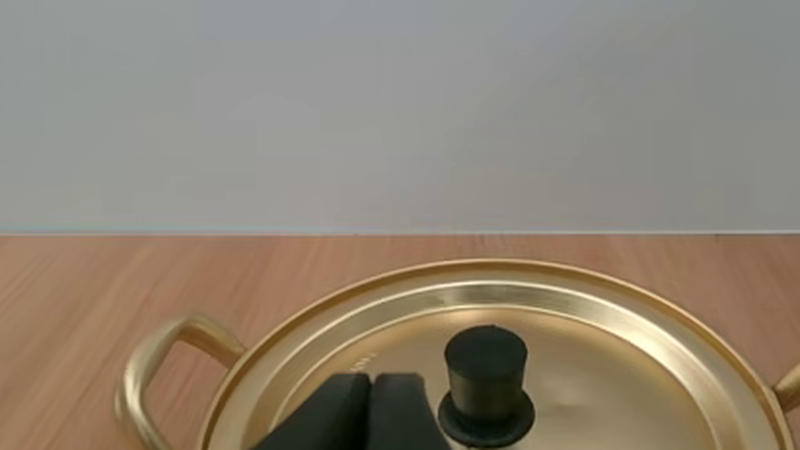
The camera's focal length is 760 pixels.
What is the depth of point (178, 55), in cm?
39.1
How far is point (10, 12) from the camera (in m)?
0.379
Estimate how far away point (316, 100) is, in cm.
40.3
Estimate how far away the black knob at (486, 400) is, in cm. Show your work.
Actual size ≈ 3.2 cm
Edges: (486, 326), (486, 447)
Size in the image = 447 - 326 = 121 px
Distance from the camera = focal length * actual size / size in the image = 760 * 3.2 / 121 = 20.1 cm
